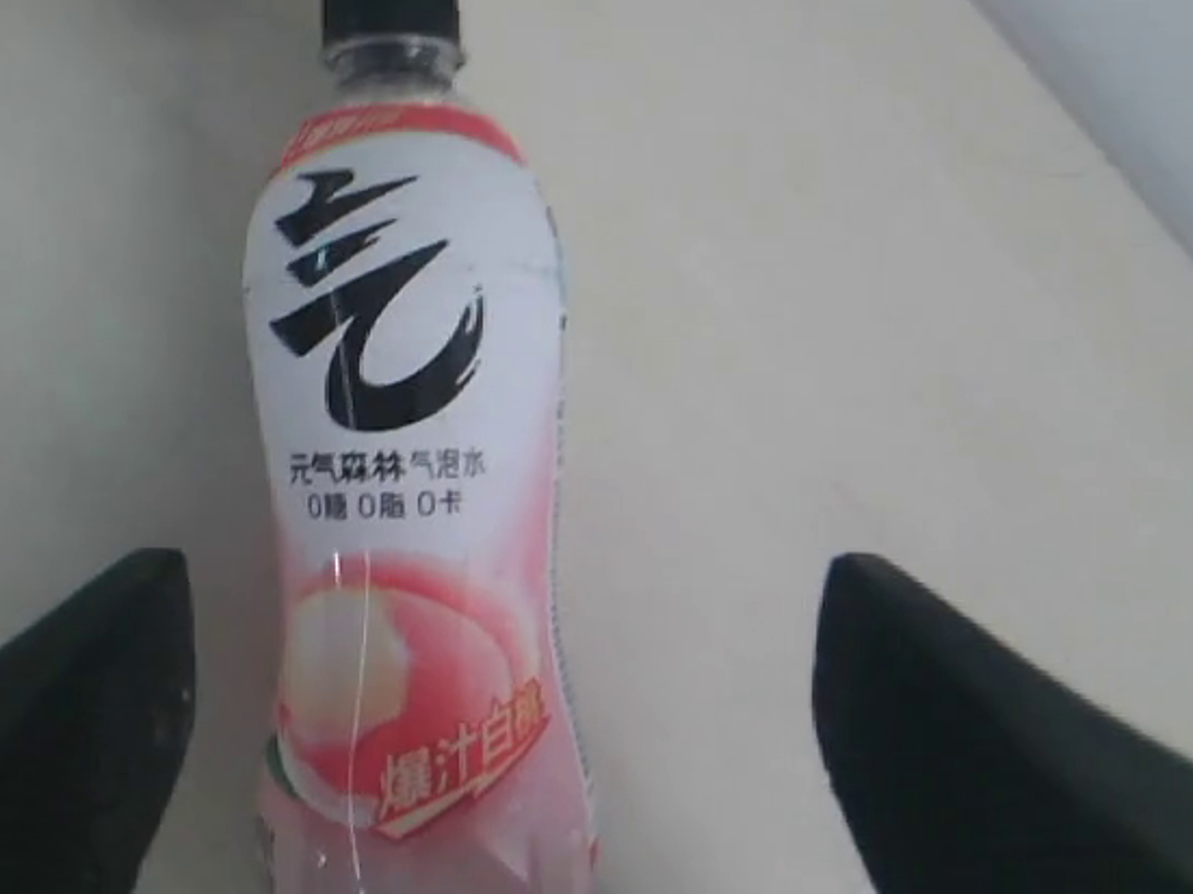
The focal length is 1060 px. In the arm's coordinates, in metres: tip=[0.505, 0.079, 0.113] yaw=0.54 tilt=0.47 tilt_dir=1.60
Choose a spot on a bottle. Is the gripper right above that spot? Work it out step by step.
Bottle: pixel (427, 773)
Going straight down, the gripper lands at: (404, 539)
Offset right in the picture ≈ 0.004 m
Offset up in the picture ≈ -0.040 m
Picture right, in the arm's axes = (cos(yaw), sin(yaw)) = (cos(0.54), sin(0.54)) = (0.858, 0.514)
Picture up, in the arm's axes = (-sin(yaw), cos(yaw)) = (-0.514, 0.858)
Move = offset right · picture right + offset up · picture up = 0.004 · (0.858, 0.514) + (-0.040) · (-0.514, 0.858) = (0.024, -0.032) m
Goal = tip + move = (0.505, 0.079) + (0.024, -0.032) = (0.529, 0.047) m
Length of the move = √(0.024² + (-0.032)²) = 0.040 m
Lined up (within 0.02 m)? 0.040 ≥ 0.02, so no
